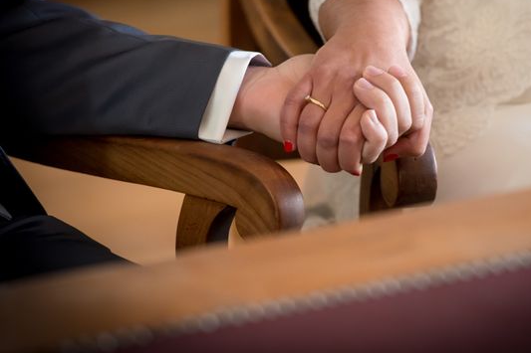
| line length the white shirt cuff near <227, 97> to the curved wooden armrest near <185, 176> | 7 cm. |
